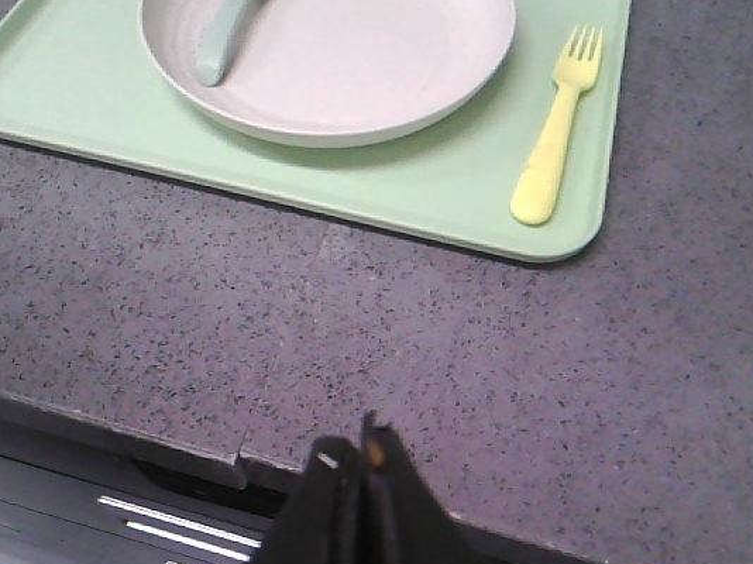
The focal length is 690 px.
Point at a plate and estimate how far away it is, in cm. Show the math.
Location: (347, 61)
Endpoints: (154, 62), (501, 62)
Apparent size = 501 − 154 = 347 px
Real size ≈ 19.6 cm
Distance = focal length × real size / apparent size = 690 × 19.6 / 347 = 39.0 cm
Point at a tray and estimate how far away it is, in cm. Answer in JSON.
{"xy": [62, 78], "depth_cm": 42.4}
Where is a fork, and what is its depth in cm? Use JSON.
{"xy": [533, 205], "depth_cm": 36.3}
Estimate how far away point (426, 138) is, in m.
0.398
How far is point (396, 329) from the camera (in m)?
0.334
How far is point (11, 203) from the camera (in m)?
0.375
